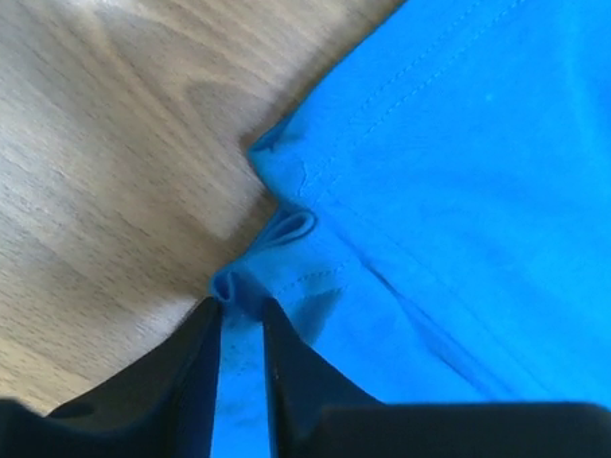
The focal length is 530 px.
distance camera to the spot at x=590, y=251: 0.186m.
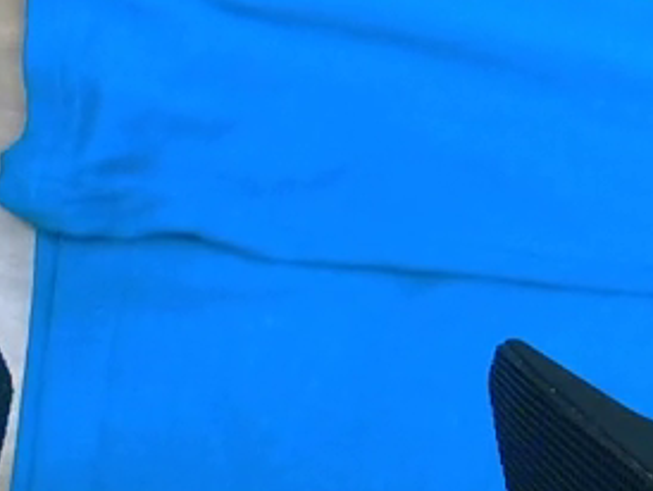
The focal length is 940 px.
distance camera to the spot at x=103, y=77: 0.290m.
